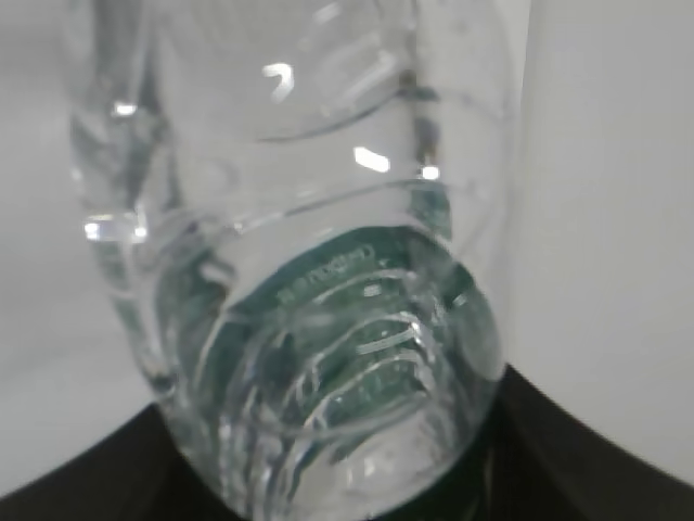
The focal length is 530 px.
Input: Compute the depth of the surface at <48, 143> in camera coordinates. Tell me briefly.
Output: Roughly 224 mm from the viewpoint.
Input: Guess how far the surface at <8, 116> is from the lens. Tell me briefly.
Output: Roughly 211 mm from the viewpoint.
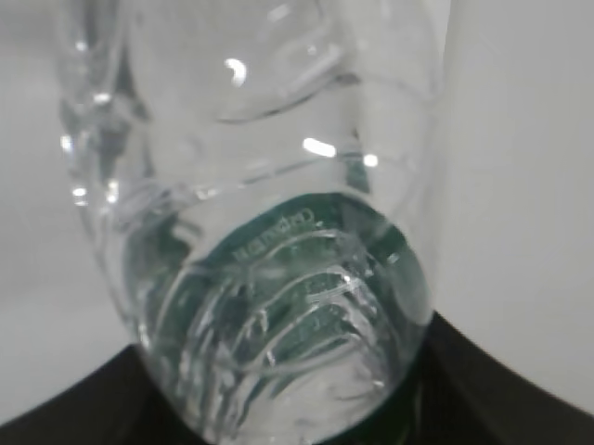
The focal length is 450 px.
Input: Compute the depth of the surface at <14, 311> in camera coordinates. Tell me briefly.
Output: Roughly 236 mm from the viewpoint.
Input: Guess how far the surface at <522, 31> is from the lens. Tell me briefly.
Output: Roughly 291 mm from the viewpoint.
